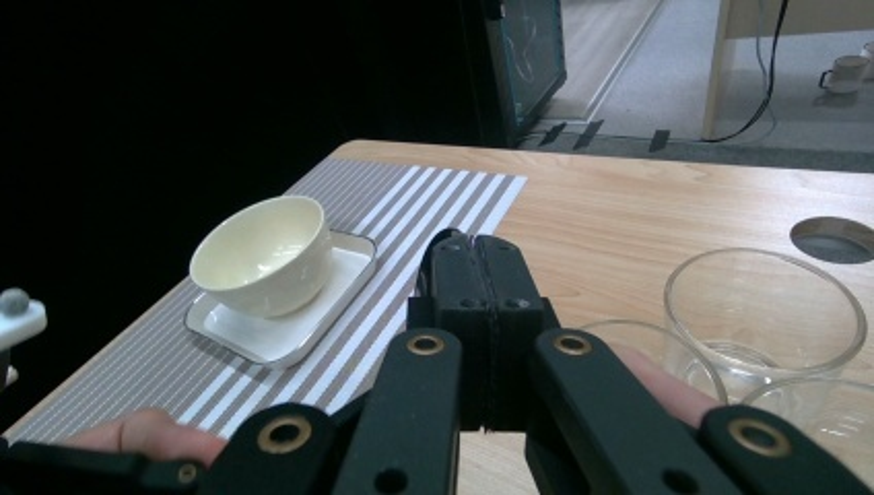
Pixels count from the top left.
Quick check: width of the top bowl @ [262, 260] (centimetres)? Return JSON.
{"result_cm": 11.2}
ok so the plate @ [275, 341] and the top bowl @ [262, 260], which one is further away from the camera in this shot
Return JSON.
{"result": "top bowl"}
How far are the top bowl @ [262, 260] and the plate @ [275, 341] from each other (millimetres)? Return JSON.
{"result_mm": 95}
